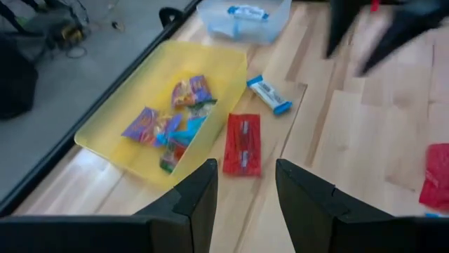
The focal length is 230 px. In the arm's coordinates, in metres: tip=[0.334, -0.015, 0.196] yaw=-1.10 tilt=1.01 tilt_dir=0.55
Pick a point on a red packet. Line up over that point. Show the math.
Red packet: at (242, 161)
Where the gripper would land: (258, 248)
Error right in the picture ≈ -0.014 m
Error up in the picture ≈ 0.112 m
Picture right, in the arm's axes = (cos(yaw), sin(yaw)) = (cos(-1.10), sin(-1.10)) = (0.454, -0.891)
Picture up, in the arm's axes = (-sin(yaw), cos(yaw)) = (0.891, 0.454)
Move = error right × picture right + error up × picture up = -0.014 × (0.454, -0.891) + 0.112 × (0.891, 0.454) = (0.093, 0.063) m
Goal = tip + move = (0.334, -0.015) + (0.093, 0.063) = (0.427, 0.048) m
Distance to move = √(0.093² + 0.063²) = 0.112 m
Lined up to begin with (within 0.02 m)? 0.112 ≥ 0.02, so no
